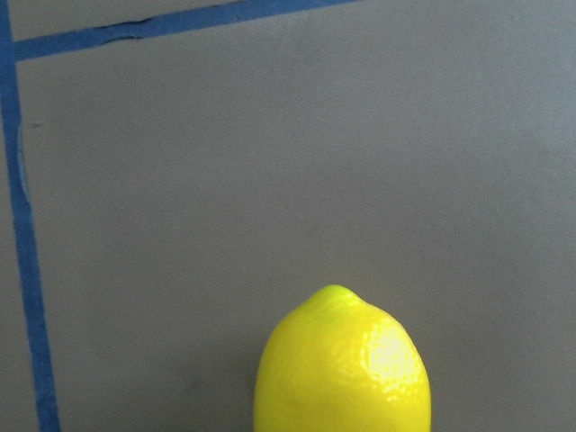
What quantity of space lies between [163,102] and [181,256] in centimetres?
7.4

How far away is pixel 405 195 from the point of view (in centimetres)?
19.6

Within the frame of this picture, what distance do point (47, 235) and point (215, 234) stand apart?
8.0 centimetres

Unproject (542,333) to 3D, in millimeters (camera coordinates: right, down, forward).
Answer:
(117, 55, 192)

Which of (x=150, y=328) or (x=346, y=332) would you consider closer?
(x=346, y=332)

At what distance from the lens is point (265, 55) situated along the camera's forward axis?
200 mm

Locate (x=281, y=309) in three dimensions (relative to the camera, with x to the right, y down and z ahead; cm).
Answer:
(-0.4, 4.4, 19.4)

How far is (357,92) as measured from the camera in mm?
198

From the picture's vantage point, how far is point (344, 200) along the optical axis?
0.196 m

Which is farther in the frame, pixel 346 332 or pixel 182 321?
pixel 182 321

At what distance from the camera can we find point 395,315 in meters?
0.193

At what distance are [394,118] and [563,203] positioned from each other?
0.291 ft

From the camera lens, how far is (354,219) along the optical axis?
19.5cm

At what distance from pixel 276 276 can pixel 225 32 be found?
119mm

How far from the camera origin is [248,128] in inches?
7.80

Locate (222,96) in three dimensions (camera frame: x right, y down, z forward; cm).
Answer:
(-3.2, -5.6, 19.9)

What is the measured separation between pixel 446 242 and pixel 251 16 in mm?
142

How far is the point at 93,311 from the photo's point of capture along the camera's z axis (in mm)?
194

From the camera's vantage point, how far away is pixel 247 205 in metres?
0.196

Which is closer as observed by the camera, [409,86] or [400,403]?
[400,403]

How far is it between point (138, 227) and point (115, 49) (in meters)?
0.087
